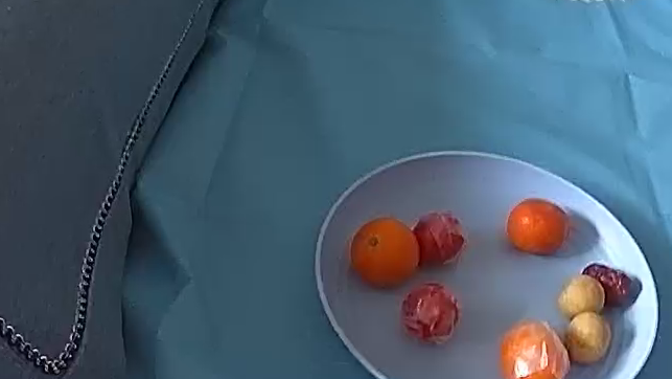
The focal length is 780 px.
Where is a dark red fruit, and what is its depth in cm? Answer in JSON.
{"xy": [618, 287], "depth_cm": 43.4}
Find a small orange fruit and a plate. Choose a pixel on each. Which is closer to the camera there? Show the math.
Small orange fruit: at (530, 353), depth ≈ 38.3 cm
Plate: at (502, 287), depth ≈ 44.2 cm
Depths: 38.3 < 44.2
Answer: small orange fruit
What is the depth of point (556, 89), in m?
0.595
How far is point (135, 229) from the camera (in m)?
0.438
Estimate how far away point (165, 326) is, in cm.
38.3
